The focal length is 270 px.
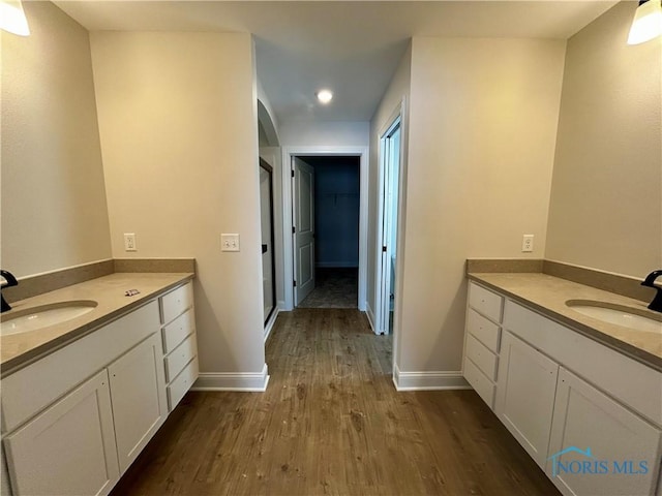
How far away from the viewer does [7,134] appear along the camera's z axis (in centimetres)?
123

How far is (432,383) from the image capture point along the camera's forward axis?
2031 millimetres

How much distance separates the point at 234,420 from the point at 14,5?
7.47 feet

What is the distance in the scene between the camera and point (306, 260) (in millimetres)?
4164

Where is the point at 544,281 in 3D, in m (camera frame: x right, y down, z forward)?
(1.32, 0.21, 1.66)

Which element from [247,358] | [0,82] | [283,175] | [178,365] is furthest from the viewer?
[283,175]

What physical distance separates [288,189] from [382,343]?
208 centimetres

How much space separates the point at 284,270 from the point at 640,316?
3.05 m

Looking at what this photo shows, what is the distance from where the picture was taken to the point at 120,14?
155 centimetres

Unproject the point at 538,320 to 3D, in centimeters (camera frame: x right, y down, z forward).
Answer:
(99, 35, 128)

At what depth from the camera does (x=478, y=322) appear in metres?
1.78

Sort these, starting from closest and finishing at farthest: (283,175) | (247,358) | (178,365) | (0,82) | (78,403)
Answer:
(78,403) < (0,82) < (178,365) < (247,358) < (283,175)

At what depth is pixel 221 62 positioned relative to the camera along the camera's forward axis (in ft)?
5.70

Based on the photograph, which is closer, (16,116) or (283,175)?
(16,116)

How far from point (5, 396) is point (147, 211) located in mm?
1310

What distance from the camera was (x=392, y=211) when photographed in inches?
109

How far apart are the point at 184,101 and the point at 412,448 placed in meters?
2.53

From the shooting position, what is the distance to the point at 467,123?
179cm

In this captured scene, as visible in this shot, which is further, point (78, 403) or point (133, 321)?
point (133, 321)

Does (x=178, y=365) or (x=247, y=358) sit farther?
(x=247, y=358)

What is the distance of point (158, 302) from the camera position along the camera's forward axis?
1.49 m

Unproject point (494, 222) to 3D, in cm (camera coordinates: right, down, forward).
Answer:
(114, -18, 188)

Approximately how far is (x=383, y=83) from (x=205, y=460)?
294cm
